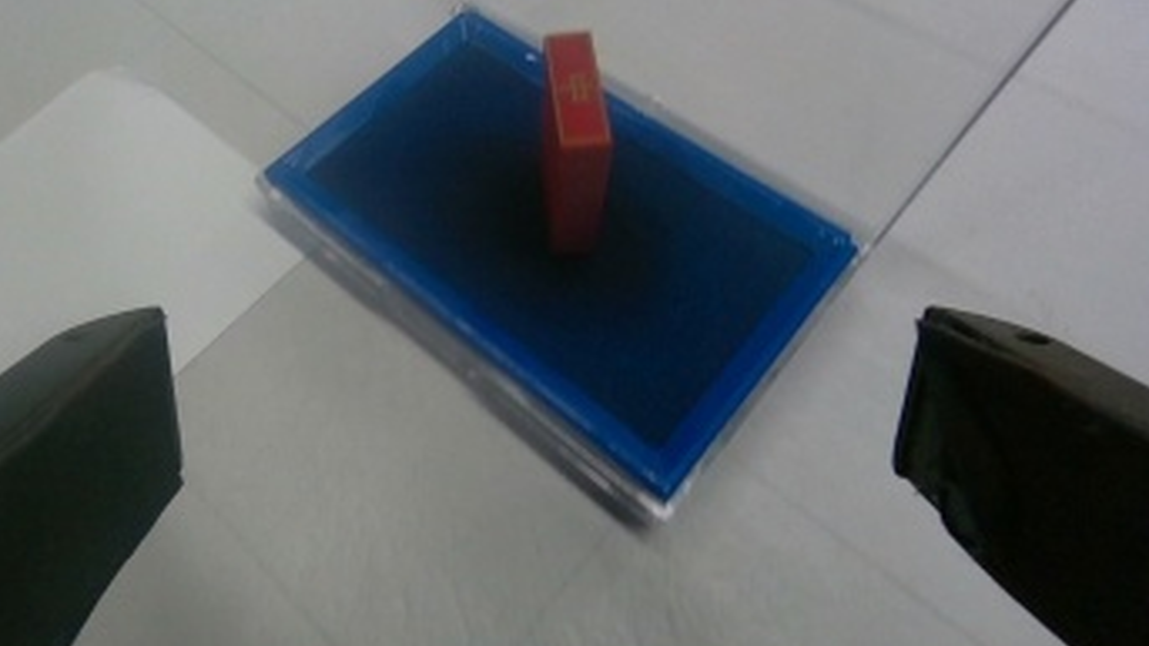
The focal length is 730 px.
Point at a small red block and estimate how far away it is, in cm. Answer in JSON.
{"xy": [574, 138], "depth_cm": 14.5}
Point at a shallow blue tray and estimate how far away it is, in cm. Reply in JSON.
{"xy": [430, 272], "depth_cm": 18.1}
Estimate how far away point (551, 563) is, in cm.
16.2
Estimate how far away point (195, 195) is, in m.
0.217
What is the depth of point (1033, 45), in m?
0.226
